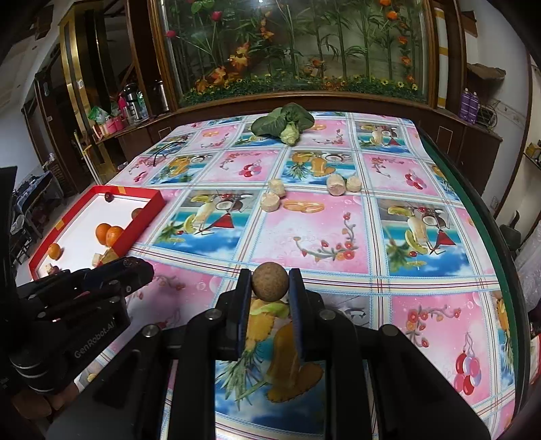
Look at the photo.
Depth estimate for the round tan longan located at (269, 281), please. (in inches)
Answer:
Around 4.3 inches
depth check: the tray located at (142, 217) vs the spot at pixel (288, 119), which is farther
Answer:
The spot at pixel (288, 119)
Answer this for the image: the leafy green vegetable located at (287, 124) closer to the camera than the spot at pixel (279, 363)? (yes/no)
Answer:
No
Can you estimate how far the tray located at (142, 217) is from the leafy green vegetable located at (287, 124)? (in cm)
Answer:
Around 33.4 centimeters
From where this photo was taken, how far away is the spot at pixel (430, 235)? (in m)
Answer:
Around 0.201 meters
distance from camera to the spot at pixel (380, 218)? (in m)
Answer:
Around 0.234 meters
